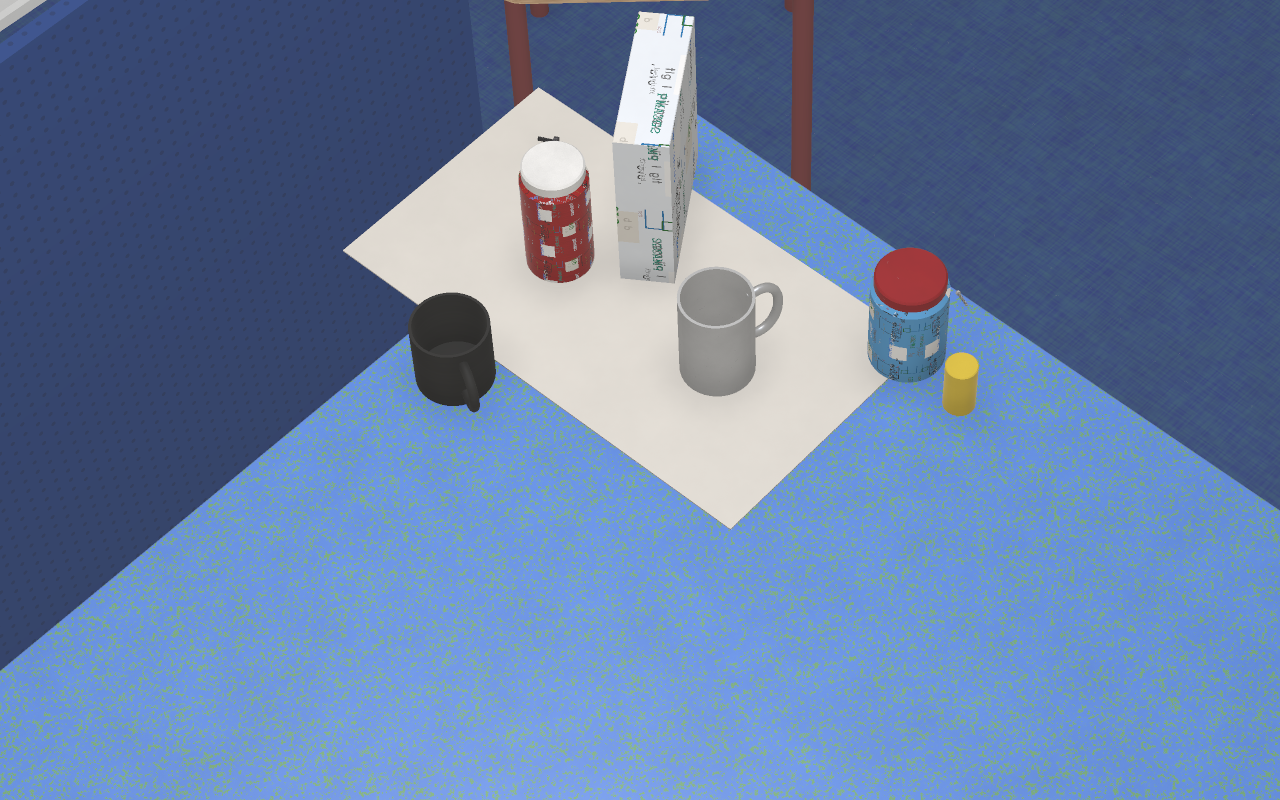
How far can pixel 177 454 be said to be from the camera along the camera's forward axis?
3.621 metres

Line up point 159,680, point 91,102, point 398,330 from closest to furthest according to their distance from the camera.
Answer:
1. point 159,680
2. point 91,102
3. point 398,330

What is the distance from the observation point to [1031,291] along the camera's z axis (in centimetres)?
434.5

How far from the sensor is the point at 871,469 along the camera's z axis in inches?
119.62

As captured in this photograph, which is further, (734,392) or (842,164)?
(842,164)

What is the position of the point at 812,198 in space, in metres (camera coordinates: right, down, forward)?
(0.179, -0.209, 3.243)

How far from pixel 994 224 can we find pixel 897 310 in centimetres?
144.3

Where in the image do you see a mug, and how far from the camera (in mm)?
[452,349], 3135 mm

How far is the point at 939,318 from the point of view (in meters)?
3.024

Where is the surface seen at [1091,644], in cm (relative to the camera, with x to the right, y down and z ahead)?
(42.0, 22.7, 291.3)

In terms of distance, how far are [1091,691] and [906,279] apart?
1.428 feet

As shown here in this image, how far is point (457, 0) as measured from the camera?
353.3 cm

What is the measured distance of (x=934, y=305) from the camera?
3006 millimetres

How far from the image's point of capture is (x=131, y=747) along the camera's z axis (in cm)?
288.1

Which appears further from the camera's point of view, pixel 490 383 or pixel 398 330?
pixel 398 330

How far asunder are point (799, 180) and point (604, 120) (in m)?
0.333

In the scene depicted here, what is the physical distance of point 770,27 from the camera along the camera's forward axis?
465.5cm

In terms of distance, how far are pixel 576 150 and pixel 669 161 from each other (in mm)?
114
